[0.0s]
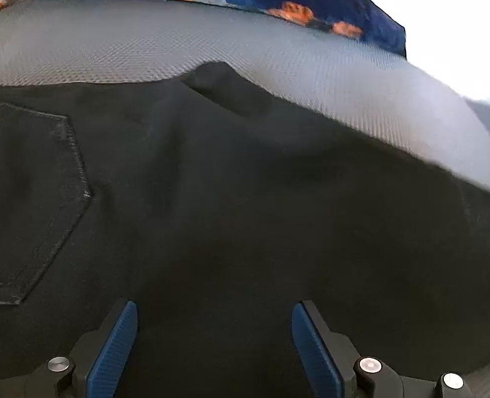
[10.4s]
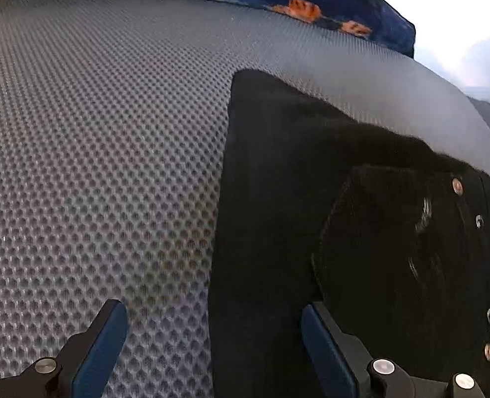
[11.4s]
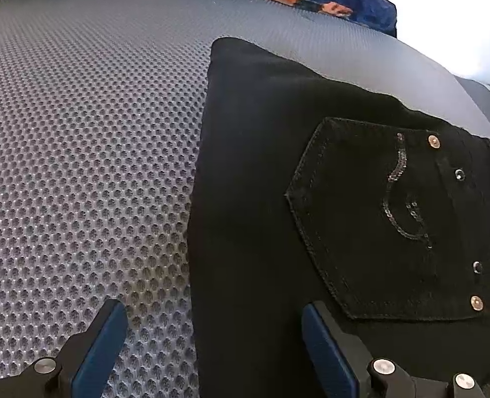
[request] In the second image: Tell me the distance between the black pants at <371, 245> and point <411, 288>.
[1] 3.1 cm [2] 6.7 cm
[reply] 1
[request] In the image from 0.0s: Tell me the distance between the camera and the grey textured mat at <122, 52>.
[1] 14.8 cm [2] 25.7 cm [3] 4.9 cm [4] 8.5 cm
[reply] 2
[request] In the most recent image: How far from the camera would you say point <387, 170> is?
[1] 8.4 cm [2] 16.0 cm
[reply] 2
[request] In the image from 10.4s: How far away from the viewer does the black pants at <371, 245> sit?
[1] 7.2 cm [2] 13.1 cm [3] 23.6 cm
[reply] 2
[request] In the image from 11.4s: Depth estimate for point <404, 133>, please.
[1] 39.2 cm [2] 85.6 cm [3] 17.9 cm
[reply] 3
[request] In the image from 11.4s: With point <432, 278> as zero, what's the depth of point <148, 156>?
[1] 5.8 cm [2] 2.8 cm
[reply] 2
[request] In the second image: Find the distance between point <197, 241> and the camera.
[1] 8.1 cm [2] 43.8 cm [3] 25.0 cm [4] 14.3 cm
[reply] 4
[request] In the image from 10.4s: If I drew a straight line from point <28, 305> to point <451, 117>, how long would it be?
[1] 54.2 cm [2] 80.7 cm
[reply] 1
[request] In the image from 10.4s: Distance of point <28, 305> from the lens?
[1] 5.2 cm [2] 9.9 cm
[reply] 2
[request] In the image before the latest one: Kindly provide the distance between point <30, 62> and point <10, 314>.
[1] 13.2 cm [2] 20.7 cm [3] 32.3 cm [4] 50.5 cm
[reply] 2
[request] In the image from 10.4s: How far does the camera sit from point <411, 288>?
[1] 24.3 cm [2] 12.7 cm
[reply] 2
